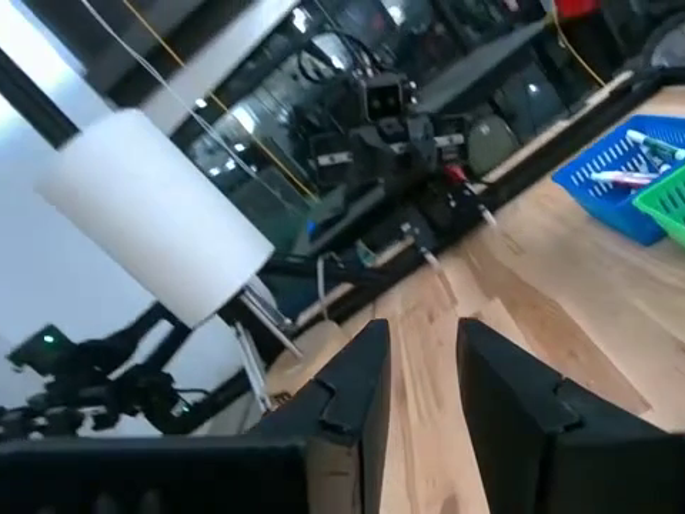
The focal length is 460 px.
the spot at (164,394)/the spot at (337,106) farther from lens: the spot at (164,394)
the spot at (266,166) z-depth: 291.2 cm
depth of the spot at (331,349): 63.7 cm
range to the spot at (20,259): 259.4 cm
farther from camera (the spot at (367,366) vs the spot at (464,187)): the spot at (464,187)
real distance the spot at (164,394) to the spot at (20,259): 224.2 cm
